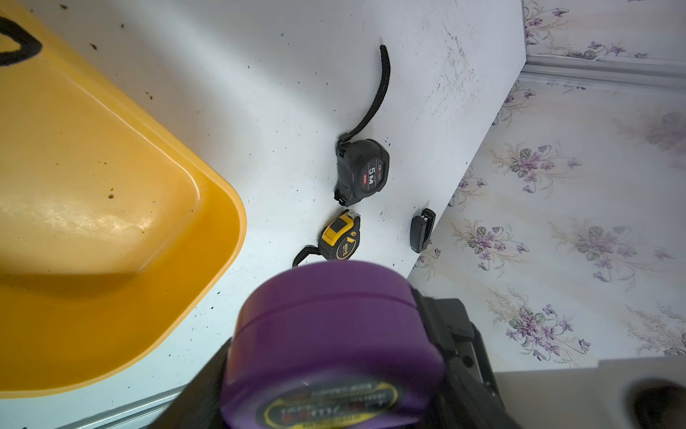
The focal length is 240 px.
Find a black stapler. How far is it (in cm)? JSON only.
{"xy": [421, 230], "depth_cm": 53.0}
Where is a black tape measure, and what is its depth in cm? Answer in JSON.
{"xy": [366, 172], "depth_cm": 29.3}
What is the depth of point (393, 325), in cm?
6.6
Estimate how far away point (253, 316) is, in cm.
7.3
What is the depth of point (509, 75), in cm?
53.5
